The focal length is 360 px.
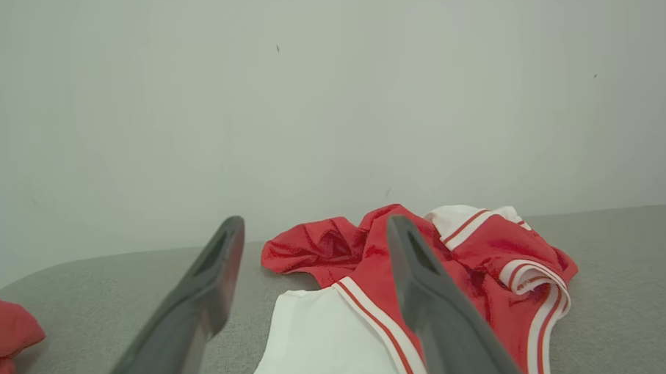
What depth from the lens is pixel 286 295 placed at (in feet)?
1.04

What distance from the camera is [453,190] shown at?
0.70 metres

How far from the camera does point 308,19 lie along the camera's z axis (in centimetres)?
56.0

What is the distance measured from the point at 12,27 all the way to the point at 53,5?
0.223ft

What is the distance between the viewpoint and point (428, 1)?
0.59 m

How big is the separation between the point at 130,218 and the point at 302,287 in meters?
0.39

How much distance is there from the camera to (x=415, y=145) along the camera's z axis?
0.66m

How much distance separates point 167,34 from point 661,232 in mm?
751

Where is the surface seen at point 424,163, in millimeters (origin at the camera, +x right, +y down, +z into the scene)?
(166, -43, 673)

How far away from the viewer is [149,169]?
1.883ft

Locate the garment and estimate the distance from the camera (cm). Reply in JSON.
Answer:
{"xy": [355, 333], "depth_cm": 27.3}

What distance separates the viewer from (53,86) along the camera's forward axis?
510 mm

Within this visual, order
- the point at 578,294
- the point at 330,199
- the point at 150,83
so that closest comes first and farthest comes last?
the point at 578,294
the point at 150,83
the point at 330,199

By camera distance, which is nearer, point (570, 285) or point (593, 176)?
point (570, 285)

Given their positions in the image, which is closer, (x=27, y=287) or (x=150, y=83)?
(x=27, y=287)

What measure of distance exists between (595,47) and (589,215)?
1.033 feet

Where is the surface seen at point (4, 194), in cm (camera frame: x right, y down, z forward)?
(-52.5, 1.2, 53.7)

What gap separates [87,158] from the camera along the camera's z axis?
54.9 centimetres
